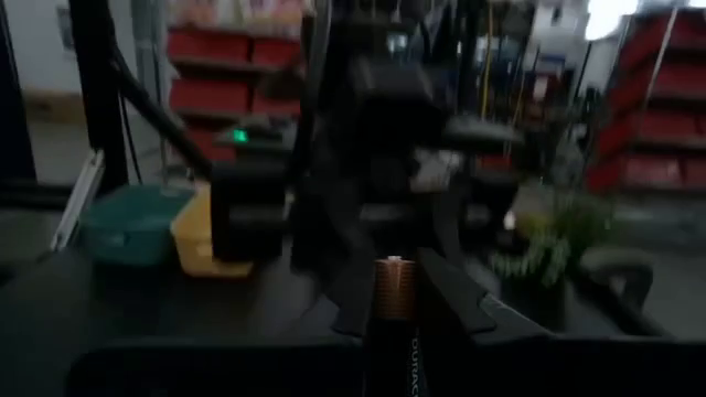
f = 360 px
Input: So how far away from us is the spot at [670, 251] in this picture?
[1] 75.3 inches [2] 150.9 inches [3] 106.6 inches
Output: [3] 106.6 inches
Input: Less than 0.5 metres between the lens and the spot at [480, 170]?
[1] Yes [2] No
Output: [1] Yes
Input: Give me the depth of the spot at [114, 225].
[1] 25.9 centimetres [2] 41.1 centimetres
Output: [2] 41.1 centimetres
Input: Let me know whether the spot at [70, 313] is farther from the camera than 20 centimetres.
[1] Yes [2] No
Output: [1] Yes
